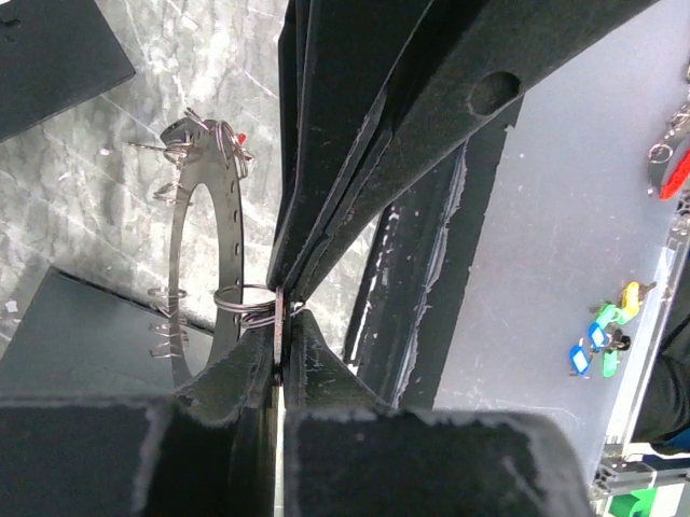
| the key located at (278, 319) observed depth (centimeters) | 12.2 |
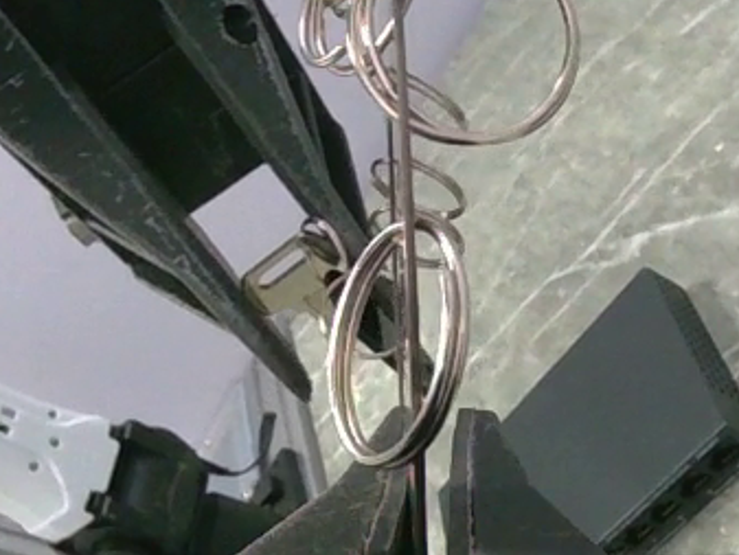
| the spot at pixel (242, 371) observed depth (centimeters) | 92.2 |
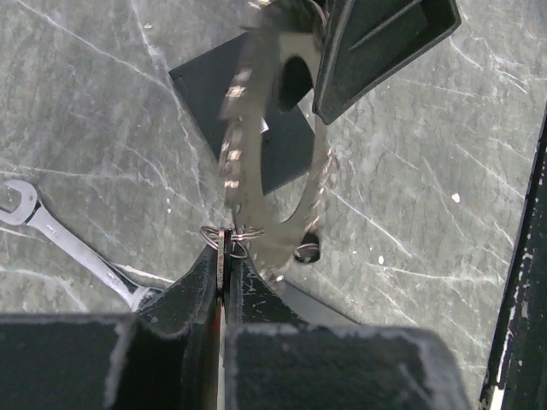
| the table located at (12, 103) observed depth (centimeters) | 37.9 |
